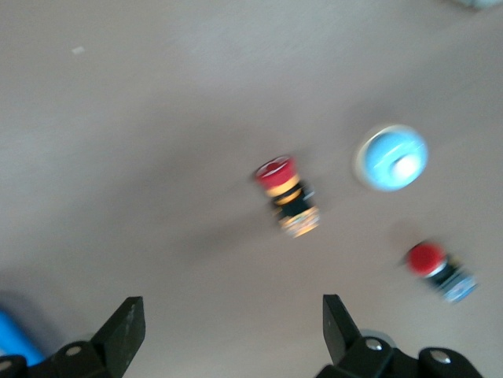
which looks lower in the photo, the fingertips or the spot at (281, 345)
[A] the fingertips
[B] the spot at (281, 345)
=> B
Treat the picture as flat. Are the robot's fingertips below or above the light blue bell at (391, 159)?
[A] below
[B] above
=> A
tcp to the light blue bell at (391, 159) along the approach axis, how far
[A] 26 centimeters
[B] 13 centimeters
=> B
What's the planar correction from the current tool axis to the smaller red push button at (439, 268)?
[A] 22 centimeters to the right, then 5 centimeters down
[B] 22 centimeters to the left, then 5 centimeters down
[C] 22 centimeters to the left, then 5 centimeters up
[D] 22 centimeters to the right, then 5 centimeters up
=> A
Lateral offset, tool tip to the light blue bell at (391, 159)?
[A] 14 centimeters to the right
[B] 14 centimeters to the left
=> A
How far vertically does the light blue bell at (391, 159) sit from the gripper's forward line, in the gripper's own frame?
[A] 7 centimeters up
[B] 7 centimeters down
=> A
